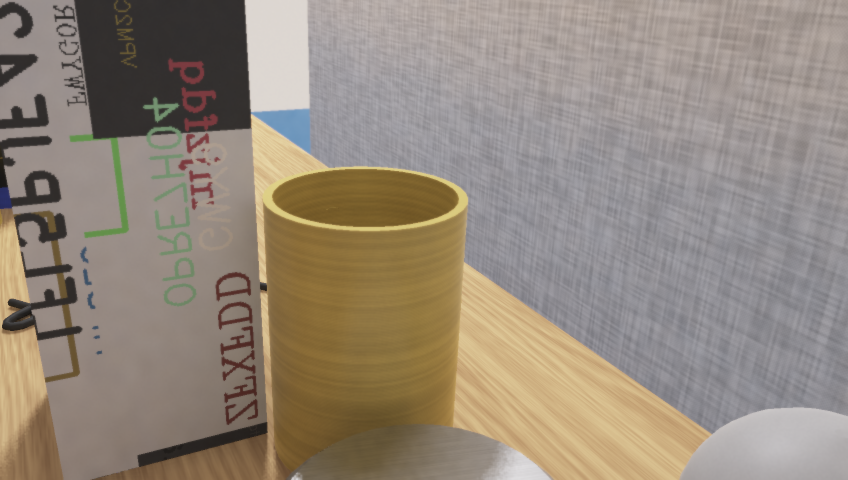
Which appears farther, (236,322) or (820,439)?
(236,322)

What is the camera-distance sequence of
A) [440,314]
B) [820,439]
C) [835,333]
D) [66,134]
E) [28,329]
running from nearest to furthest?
[820,439] → [66,134] → [440,314] → [28,329] → [835,333]

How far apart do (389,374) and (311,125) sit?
43.21 inches

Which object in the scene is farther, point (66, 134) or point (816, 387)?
point (816, 387)

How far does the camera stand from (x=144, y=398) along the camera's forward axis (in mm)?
234

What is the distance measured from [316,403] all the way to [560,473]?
92 mm

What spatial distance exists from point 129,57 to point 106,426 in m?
0.121

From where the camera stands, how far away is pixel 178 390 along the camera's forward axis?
238 mm

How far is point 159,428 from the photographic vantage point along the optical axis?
240 millimetres

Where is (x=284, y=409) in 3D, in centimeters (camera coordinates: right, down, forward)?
(-4.7, 5.8, 23.6)

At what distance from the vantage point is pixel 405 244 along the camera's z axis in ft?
0.671

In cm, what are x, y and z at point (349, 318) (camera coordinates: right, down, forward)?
(-2.3, 2.4, 21.0)

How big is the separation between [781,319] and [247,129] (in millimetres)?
417

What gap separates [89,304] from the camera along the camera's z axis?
214mm

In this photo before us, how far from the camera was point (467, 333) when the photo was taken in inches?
13.38

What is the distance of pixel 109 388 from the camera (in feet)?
0.743

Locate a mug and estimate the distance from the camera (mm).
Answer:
(361, 303), 208 mm

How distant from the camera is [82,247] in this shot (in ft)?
0.681
